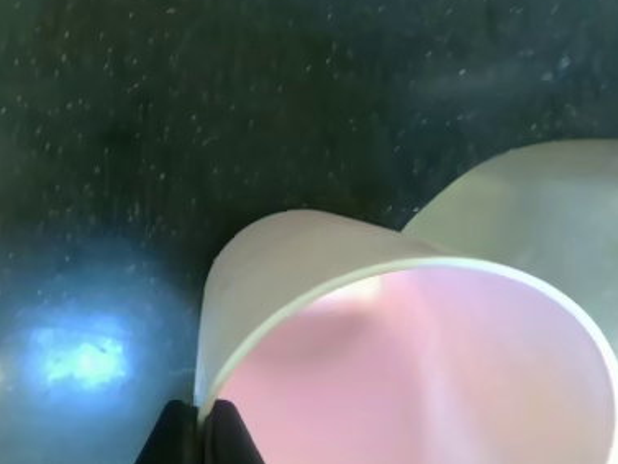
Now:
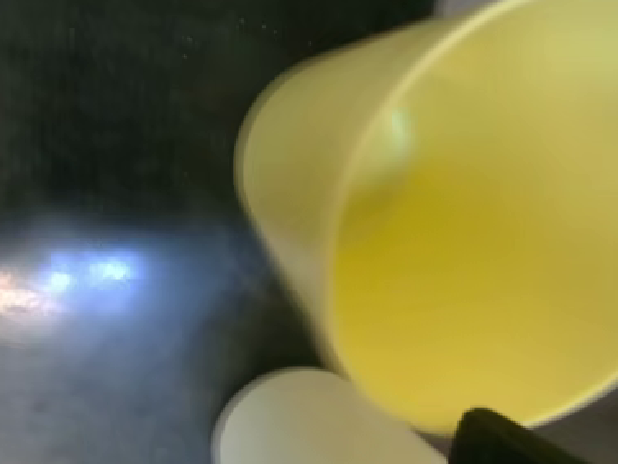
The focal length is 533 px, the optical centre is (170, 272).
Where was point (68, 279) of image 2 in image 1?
out of view
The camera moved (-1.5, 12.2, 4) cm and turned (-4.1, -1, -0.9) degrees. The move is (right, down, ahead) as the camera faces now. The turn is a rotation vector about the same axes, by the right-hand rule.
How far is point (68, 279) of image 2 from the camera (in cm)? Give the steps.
Match in image 1: out of view, so can't triangulate
Estimated depth ≈ 16.5 cm
